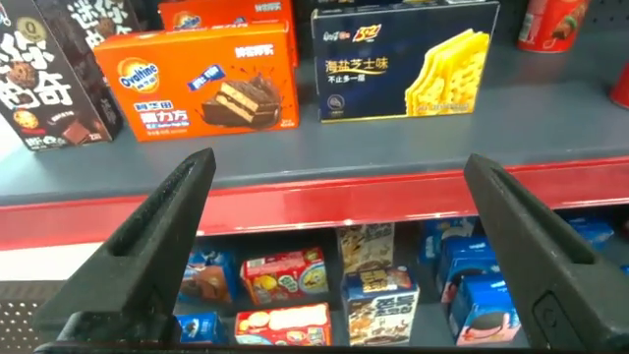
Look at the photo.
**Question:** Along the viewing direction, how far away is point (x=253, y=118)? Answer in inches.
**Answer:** roughly 12.8 inches

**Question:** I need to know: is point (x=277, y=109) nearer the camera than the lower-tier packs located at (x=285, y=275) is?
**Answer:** yes

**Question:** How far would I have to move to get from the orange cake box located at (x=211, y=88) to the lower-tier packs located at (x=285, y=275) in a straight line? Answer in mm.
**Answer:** roughly 400 millimeters

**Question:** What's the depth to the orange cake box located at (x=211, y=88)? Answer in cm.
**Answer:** roughly 30.3 centimeters

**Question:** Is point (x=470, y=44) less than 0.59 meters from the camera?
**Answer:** yes

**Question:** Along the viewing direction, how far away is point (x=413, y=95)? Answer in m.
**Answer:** roughly 0.325 meters

